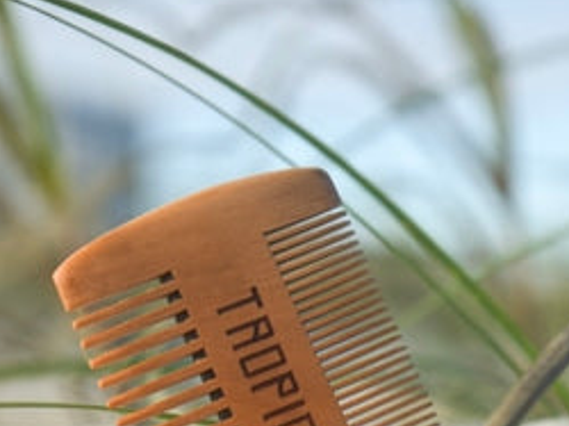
[request] What is the distance between the camera and point (x=237, y=251), in cm? Number only.
[reply] 38.8
[request] Depth reading at the comb's rounded top edge at pixel (x=196, y=215), in cm? Number only.
[reply] 38.6
[request] For the log: distance between the comb's rounded top edge at pixel (x=196, y=215) and the wooden beard comb at pixel (x=269, y=397), in cm? Number only.
[reply] 3.5
